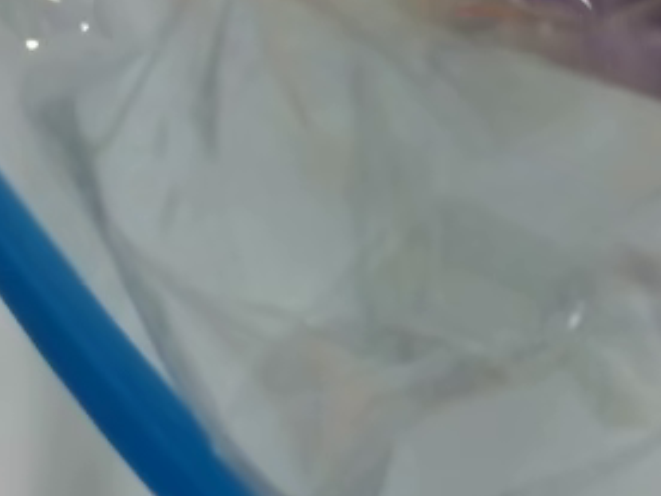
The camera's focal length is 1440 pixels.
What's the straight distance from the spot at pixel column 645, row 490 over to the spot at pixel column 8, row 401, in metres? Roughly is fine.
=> About 0.36 m.
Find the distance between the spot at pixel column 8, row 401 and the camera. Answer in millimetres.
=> Roughly 605 mm.
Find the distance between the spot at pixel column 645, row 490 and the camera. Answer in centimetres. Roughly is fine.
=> It's 30 cm away.
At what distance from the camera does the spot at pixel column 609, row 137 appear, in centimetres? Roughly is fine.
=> Estimated at 30 cm.
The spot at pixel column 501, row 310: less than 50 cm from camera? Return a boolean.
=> True
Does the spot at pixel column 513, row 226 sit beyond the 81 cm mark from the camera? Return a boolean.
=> False
